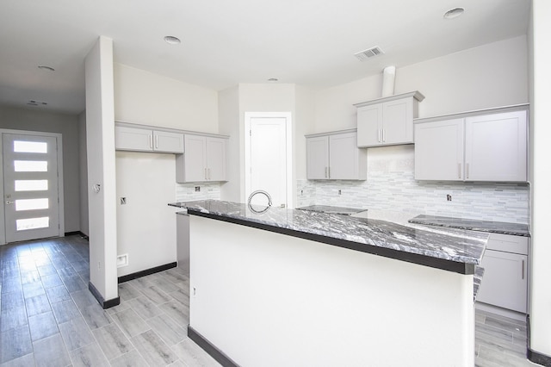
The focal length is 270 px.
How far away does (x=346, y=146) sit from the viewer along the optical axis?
163 inches

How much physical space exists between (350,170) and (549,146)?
2.31m

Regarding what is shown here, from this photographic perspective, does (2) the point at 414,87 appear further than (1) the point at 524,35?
Yes

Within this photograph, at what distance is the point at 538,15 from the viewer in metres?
2.00

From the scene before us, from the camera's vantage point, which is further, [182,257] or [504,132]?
[182,257]

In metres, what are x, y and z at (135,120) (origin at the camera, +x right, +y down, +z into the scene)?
(-1.96, -0.89, 3.82)

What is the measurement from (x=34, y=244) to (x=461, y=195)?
7764mm

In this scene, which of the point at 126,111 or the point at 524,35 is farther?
the point at 126,111

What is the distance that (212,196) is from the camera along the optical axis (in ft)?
15.5

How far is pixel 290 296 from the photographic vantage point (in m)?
1.57

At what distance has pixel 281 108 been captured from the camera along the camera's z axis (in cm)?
441

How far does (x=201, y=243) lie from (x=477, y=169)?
2990 millimetres

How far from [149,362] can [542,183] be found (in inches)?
129

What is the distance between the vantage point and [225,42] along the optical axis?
309 centimetres

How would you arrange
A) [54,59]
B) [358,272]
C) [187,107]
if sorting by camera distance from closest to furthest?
1. [358,272]
2. [54,59]
3. [187,107]

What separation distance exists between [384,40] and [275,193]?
2561mm

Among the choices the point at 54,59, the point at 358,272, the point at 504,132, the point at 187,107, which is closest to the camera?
the point at 358,272

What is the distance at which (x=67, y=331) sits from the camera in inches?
99.8

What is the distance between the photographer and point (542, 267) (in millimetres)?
2051

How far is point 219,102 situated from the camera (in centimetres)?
479

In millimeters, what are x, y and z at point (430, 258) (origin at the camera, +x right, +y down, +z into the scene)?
(535, 261, 943)

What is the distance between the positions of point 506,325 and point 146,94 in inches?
197

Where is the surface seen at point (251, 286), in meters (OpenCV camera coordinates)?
(-0.16, 0.69, 1.83)
